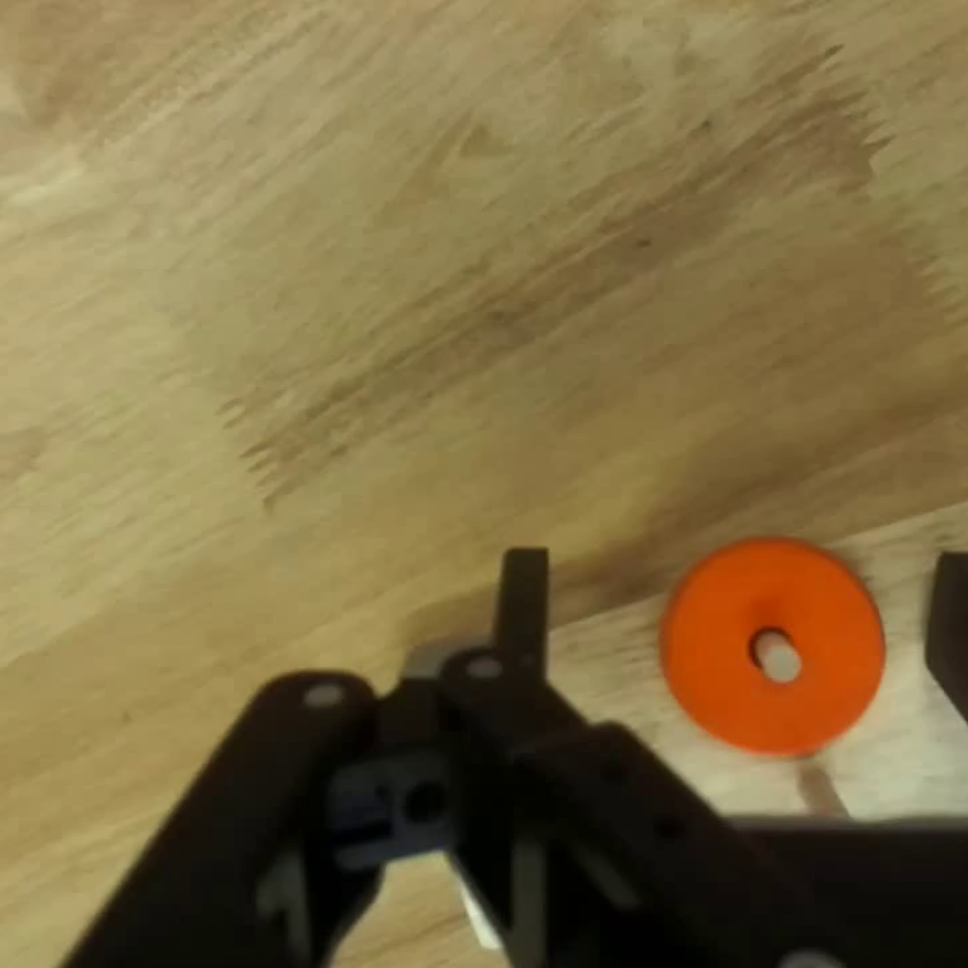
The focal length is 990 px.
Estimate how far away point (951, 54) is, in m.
0.180
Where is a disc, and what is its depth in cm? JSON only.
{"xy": [832, 644], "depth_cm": 17.9}
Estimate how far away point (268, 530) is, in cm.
19.4
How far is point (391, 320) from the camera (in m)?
0.190
